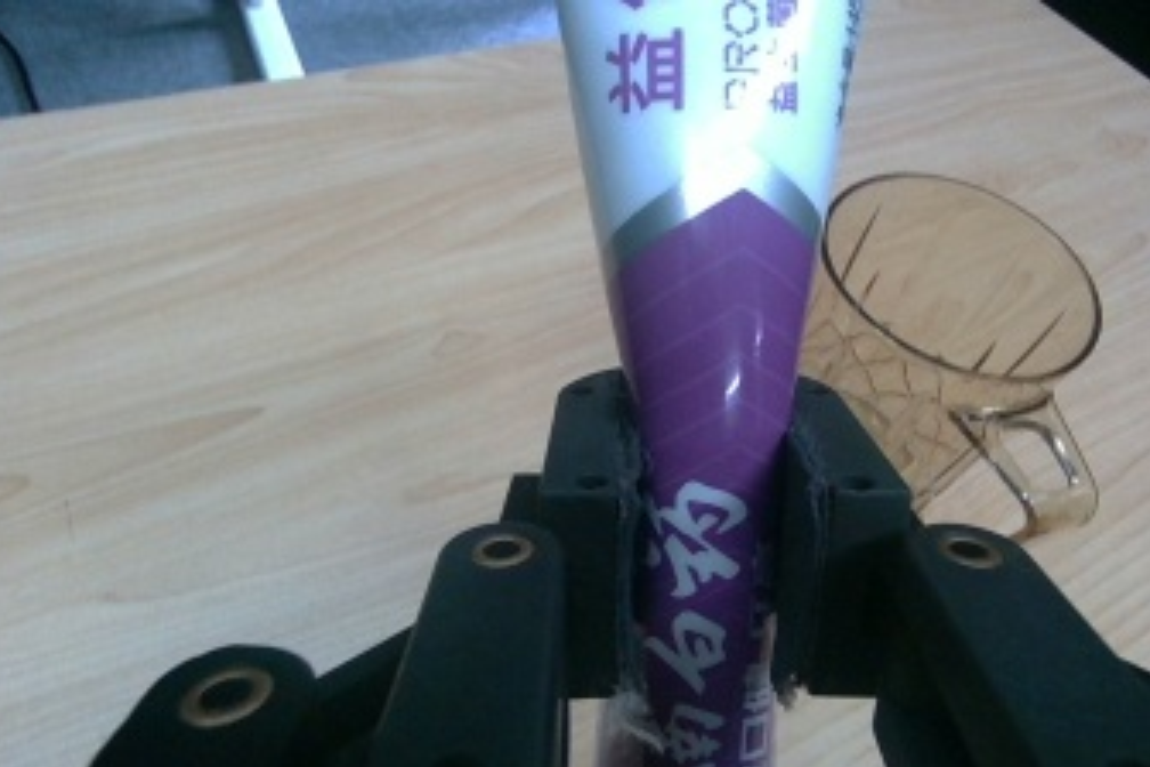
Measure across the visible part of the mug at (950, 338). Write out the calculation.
Real span ~ 8.9 cm
Edges: (948, 479), (954, 181)
Span in the image = sqrt((954 - 948)**2 + (479 - 181)**2) = 298 px
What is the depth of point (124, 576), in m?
0.224
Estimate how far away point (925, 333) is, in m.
0.260
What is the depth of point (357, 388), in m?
0.274
